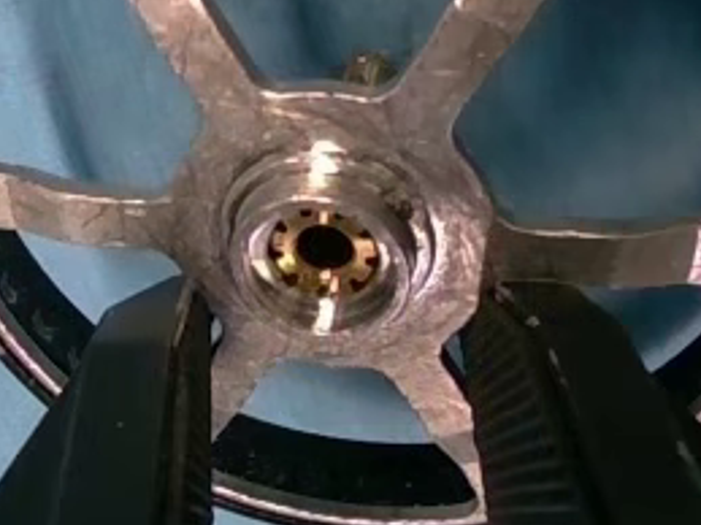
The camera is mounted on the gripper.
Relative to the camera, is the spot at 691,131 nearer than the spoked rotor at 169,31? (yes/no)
no
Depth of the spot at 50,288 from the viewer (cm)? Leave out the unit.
11.7
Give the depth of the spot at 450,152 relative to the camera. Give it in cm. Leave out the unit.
8.9
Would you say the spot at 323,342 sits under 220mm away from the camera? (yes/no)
yes
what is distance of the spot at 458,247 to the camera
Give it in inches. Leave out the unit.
3.7
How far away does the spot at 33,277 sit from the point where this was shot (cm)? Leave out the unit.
11.5
